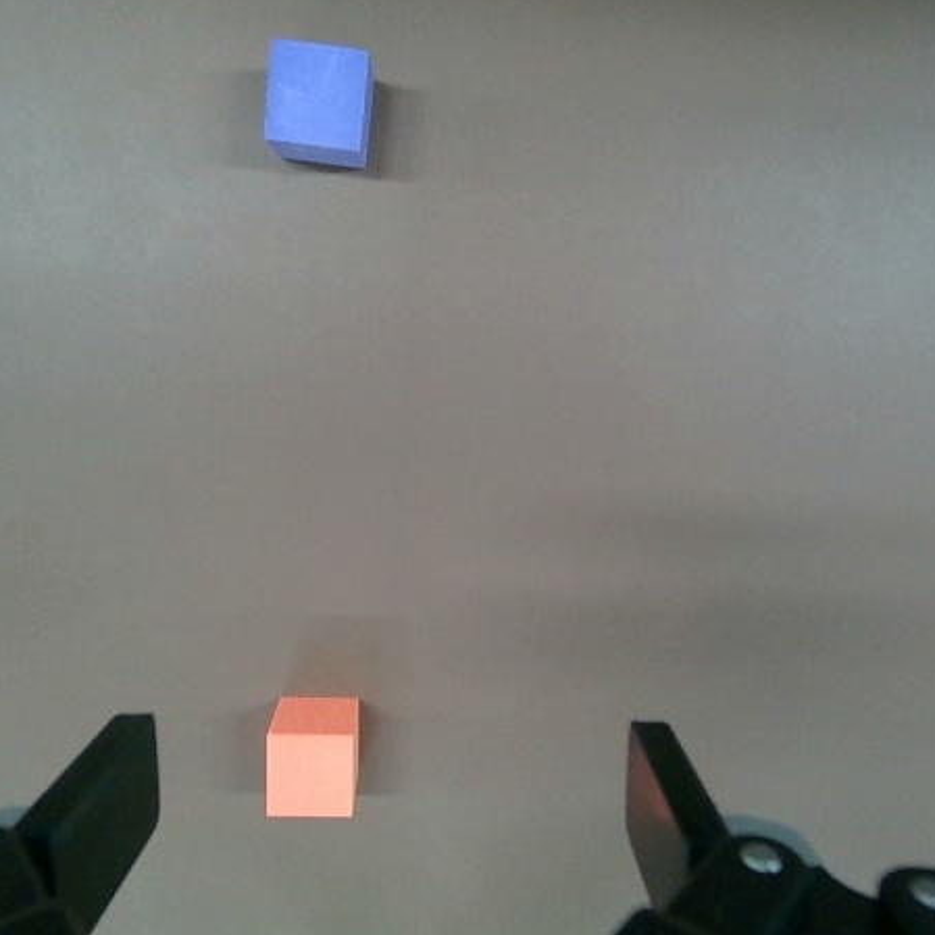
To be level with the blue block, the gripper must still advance 14.0 inches.
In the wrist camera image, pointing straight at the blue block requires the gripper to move up.
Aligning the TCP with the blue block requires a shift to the left.
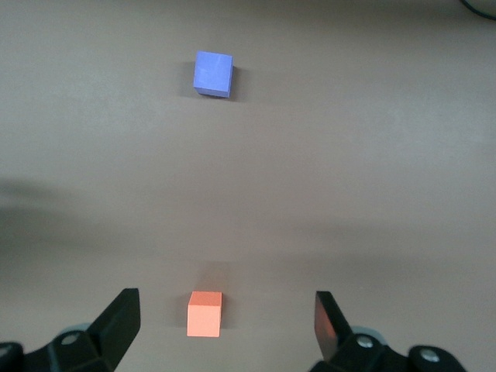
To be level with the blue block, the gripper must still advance 14.5 inches.
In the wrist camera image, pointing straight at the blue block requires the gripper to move up.
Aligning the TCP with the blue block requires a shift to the left.
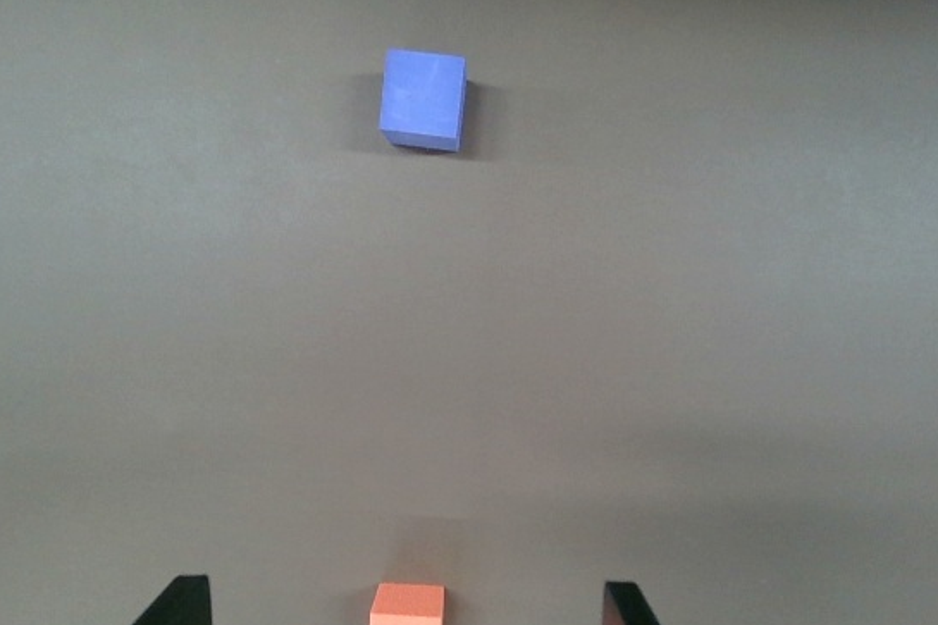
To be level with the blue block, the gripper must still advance 14.3 inches.
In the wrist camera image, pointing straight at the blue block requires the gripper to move up.
